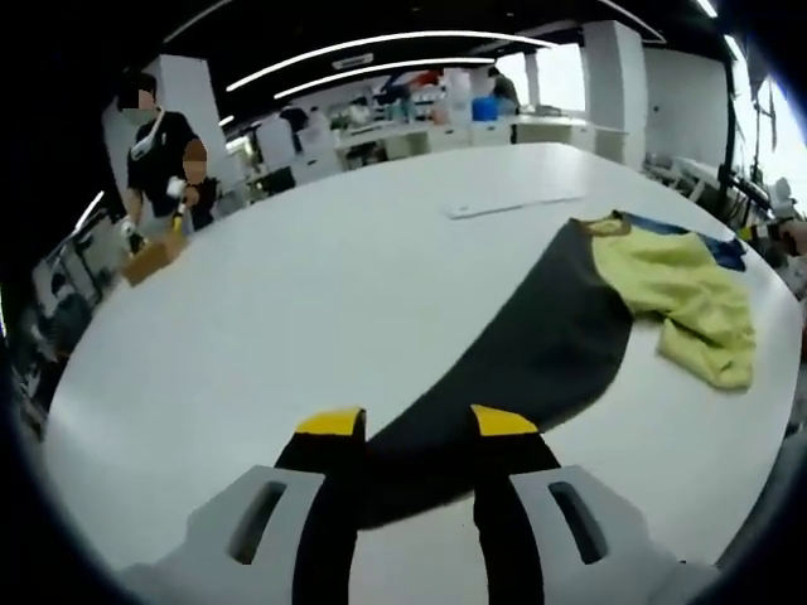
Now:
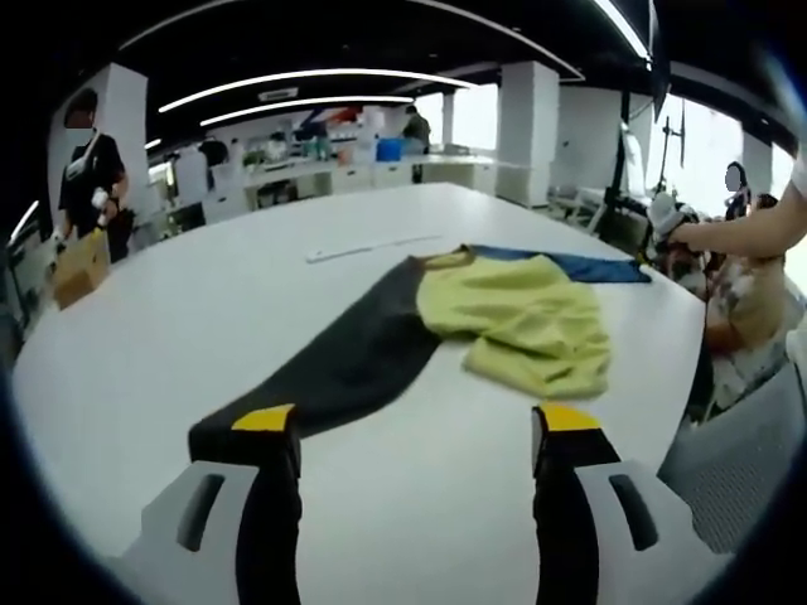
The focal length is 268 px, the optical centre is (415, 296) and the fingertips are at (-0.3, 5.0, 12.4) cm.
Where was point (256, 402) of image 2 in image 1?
[454, 392]
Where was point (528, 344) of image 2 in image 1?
[706, 331]
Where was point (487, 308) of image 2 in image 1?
[672, 286]
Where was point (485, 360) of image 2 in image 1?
[677, 345]
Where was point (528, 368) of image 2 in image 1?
[707, 356]
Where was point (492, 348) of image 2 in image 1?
[678, 332]
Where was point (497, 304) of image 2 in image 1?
[675, 283]
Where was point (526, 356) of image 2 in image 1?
[703, 343]
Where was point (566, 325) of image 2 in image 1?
[725, 313]
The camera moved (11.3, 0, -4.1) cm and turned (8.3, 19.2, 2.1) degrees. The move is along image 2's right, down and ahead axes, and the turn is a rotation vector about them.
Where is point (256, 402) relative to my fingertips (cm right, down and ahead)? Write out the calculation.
Match in image 1: (454, 392)
Lens distortion: too large to triangulate
Estimated depth ≈ 20.9 cm
Right of the camera ≈ -15.2 cm
Down from the camera ≈ 10.1 cm
Offset = (right, down, depth) − fingertips = (-15.2, 10.1, 20.9) − (-0.3, 5.0, 12.4) = (-14.9, 5.1, 8.5) cm
Between the fingers? no
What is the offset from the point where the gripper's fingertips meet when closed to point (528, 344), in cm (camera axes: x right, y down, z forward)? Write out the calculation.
Match in image 1: (706, 331)
Lens distortion: too large to triangulate
Estimated depth ≈ 26.2 cm
Right of the camera ≈ 12.0 cm
Down from the camera ≈ 5.0 cm
Offset = (right, down, depth) − fingertips = (12.0, 5.0, 26.2) − (-0.3, 5.0, 12.4) = (12.3, 0.0, 13.8) cm
Between the fingers? no
